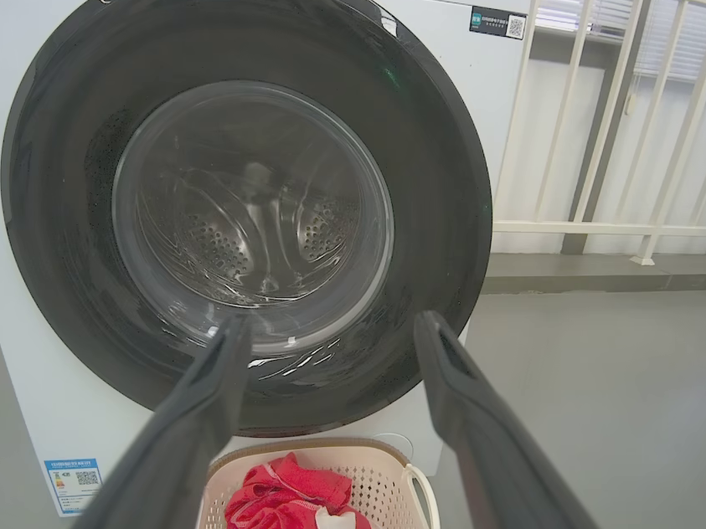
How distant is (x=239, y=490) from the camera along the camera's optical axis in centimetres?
52.1

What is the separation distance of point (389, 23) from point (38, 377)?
0.57 m

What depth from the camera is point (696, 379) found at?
1.12m

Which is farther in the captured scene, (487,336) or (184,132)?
(487,336)

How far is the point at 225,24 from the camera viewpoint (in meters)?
0.36

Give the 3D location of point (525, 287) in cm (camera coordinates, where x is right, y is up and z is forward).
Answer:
(63.7, -8.7, 149.5)

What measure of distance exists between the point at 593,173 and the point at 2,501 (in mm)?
1893

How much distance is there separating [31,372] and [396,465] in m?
0.50

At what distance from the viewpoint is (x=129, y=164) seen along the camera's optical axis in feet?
1.40

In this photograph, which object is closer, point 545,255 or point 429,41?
point 429,41

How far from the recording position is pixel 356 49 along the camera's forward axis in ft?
1.27

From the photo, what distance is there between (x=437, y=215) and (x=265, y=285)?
240 mm

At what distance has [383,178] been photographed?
18.80 inches

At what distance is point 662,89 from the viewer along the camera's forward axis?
1.47 metres

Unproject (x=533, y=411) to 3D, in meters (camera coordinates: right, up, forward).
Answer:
(0.415, -0.339, 0.917)

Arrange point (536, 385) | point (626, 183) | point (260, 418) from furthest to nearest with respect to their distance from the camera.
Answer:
1. point (626, 183)
2. point (536, 385)
3. point (260, 418)

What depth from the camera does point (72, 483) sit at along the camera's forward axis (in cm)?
55.0

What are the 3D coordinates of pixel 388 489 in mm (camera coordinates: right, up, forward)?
(54, -340, 595)

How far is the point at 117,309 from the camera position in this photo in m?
0.45

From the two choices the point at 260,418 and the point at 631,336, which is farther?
the point at 631,336

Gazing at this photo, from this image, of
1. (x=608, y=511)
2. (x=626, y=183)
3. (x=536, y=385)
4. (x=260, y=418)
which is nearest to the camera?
(x=260, y=418)

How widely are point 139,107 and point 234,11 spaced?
13.1 centimetres

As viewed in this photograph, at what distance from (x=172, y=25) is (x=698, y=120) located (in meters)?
1.90
